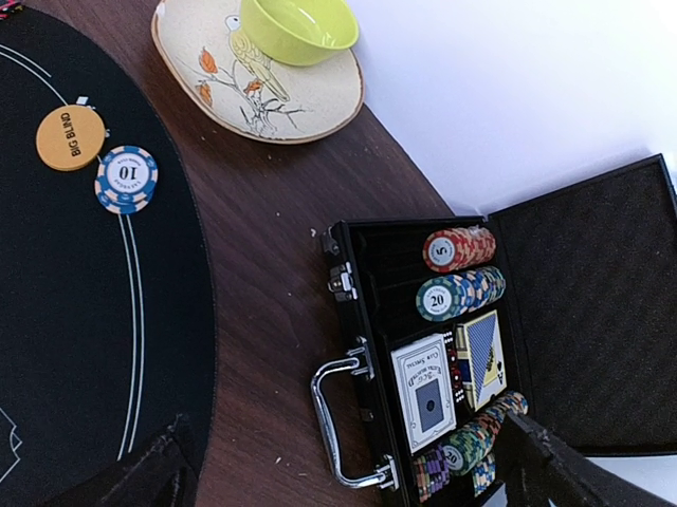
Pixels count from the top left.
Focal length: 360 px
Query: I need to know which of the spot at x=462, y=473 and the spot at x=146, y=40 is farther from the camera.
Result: the spot at x=462, y=473
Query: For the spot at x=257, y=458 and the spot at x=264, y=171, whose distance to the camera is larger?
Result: the spot at x=264, y=171
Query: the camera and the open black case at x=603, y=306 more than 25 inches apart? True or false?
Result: false
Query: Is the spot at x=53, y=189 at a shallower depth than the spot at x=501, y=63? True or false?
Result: true
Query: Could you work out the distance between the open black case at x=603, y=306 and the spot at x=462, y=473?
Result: 8.4 inches
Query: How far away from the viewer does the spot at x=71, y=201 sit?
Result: 6.9 inches
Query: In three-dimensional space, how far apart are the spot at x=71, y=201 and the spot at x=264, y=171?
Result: 5.7 inches
